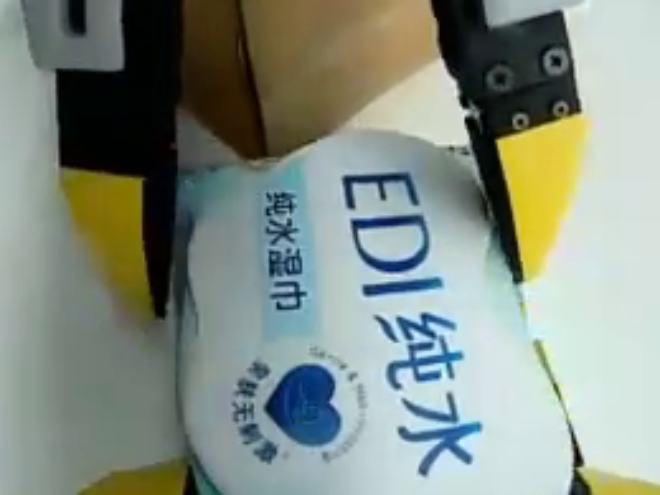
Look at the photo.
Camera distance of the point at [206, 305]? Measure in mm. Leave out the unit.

111

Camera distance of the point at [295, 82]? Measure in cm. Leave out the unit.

19

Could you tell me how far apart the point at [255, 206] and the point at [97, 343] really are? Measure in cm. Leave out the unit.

10

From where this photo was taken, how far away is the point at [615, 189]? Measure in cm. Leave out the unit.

21

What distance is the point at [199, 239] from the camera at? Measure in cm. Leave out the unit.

12

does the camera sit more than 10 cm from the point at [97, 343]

Yes.

